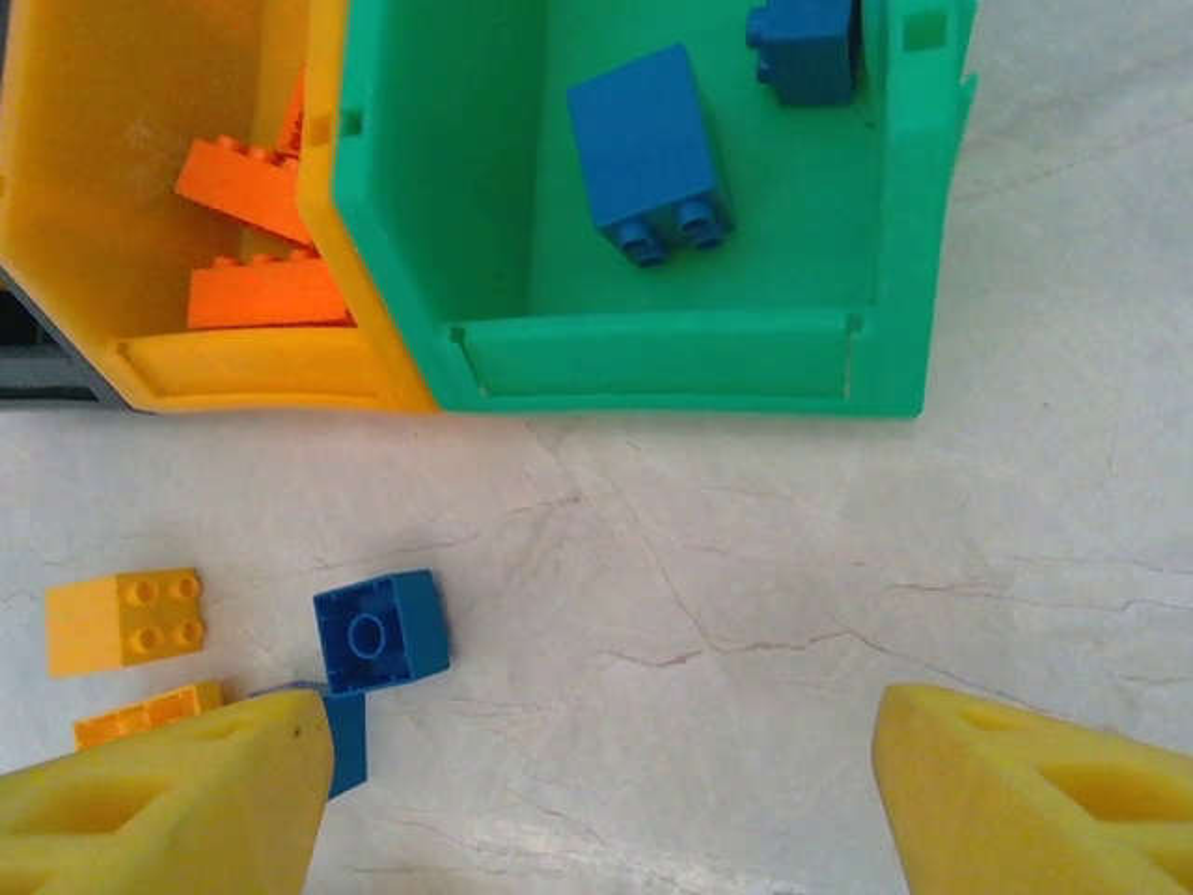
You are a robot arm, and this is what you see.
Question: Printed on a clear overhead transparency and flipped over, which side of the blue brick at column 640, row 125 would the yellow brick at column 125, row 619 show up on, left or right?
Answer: Right.

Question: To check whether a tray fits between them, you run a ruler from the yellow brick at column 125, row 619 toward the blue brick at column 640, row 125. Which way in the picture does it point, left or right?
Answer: Right.

